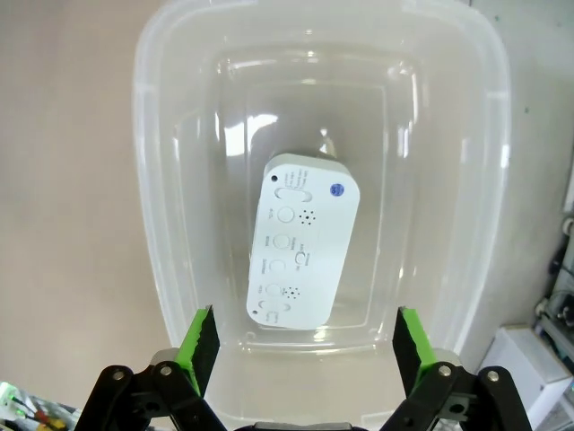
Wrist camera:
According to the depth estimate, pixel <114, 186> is 10.6 inches from the camera.
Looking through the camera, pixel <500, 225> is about 11.4 inches away.
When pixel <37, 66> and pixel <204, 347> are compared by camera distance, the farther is pixel <37, 66>.
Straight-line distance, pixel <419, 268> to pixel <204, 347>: 9.6 inches.
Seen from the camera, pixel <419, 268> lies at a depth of 11.8 inches.
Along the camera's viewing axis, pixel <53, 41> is 8.5 inches out.
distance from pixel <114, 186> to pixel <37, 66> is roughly 6.0 inches
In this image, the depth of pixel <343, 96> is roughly 9.8 inches.
